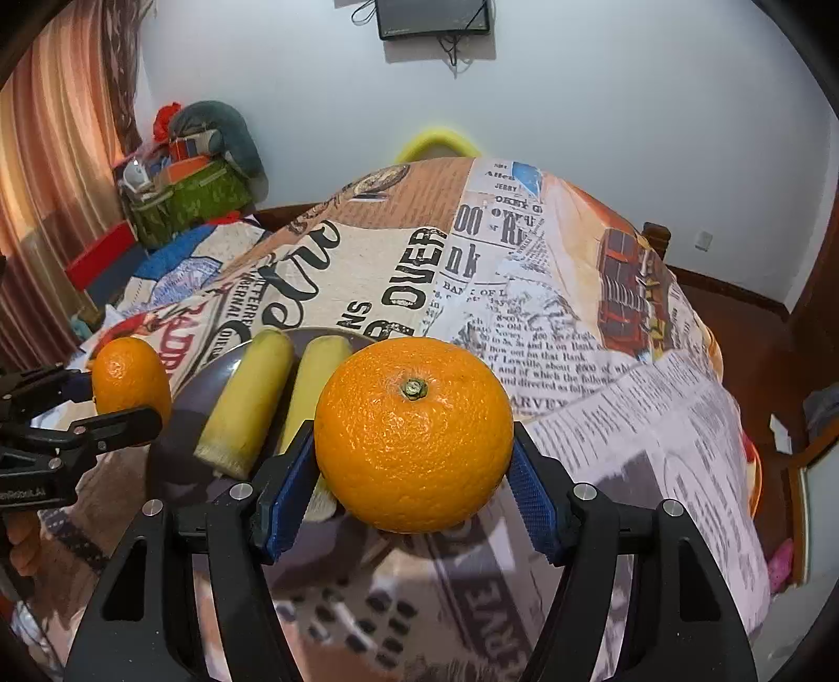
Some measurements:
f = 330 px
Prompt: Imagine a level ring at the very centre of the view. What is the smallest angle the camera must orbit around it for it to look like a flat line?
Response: about 41 degrees

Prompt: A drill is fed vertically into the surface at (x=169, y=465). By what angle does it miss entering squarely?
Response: about 21 degrees

